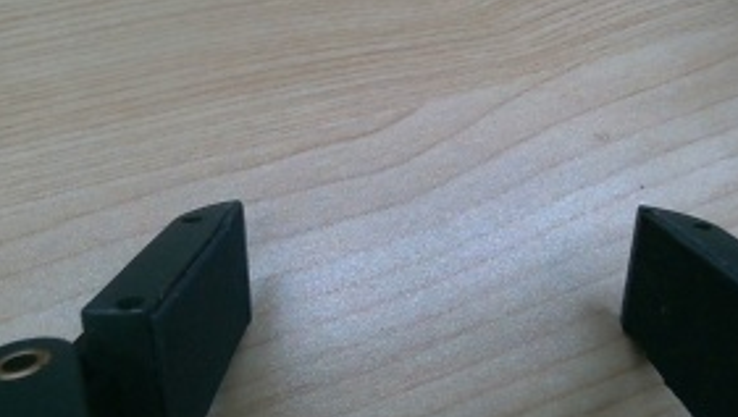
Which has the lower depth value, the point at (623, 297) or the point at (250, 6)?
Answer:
The point at (623, 297)
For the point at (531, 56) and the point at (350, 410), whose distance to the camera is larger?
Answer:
The point at (531, 56)
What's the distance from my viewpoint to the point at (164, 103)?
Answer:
0.134 m
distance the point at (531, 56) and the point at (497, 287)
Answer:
0.063 m
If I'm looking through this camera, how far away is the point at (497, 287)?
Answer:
0.113 m
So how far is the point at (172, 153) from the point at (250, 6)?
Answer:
0.048 m
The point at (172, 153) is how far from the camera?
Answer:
0.128 m
